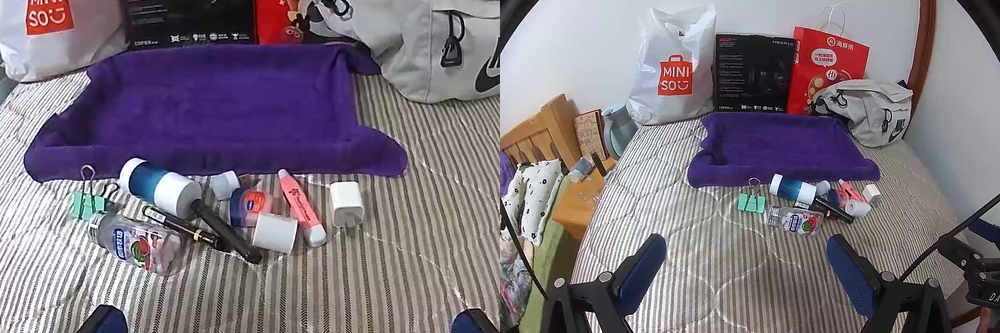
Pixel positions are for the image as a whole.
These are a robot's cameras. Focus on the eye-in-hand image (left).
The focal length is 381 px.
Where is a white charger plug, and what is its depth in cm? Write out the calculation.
Position in the image: (345, 203)
Endpoints: (344, 181), (350, 227)
Size in pixels = √((350 - 344)² + (227 - 181)²) = 46 px
True size ≈ 3.9 cm
Depth = focal length × true size / size in pixels = 381 × 3.9 / 46 = 32.3 cm
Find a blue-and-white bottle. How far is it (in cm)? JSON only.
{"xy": [160, 183], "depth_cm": 31.8}
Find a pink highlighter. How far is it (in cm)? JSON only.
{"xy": [300, 205], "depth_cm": 32.6}
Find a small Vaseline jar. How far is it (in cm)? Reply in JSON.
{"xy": [249, 205], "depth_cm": 31.9}
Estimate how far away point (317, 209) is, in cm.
33.9
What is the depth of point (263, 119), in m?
0.418
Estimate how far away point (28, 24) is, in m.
0.431
